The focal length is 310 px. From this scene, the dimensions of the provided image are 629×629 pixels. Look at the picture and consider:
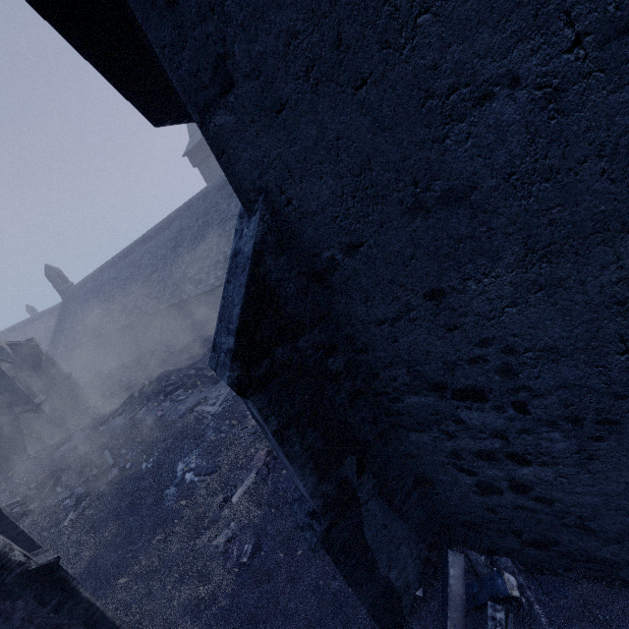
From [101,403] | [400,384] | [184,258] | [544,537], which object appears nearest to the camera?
[400,384]

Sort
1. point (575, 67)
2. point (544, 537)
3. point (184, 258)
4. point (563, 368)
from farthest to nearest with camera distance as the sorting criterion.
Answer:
1. point (184, 258)
2. point (544, 537)
3. point (563, 368)
4. point (575, 67)

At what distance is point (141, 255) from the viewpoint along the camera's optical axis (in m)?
30.0

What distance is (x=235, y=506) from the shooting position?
6332 millimetres

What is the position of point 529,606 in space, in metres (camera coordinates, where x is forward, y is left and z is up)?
(3.37, -2.30, -3.14)

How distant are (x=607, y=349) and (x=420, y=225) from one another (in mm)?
1466

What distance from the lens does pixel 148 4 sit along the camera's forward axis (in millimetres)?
2160

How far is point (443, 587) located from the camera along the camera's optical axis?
364 centimetres

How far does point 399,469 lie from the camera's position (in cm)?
348

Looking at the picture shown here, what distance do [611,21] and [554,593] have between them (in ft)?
16.2

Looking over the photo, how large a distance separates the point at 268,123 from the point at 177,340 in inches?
1016

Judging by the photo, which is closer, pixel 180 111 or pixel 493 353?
pixel 493 353

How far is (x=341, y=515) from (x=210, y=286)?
738 inches

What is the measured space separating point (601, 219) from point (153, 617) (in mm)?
7710

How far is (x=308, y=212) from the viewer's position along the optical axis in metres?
2.47

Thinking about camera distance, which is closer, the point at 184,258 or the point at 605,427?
the point at 605,427

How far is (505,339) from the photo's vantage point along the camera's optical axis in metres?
2.32

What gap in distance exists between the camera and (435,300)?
2396mm

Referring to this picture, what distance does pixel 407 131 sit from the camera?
1904 mm

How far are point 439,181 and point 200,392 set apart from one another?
13.7 m

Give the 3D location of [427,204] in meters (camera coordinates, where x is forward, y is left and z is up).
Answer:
(2.07, -0.74, 0.72)

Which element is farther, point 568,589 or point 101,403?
point 101,403

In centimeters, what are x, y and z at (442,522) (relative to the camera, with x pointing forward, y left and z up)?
(390, -159, -258)
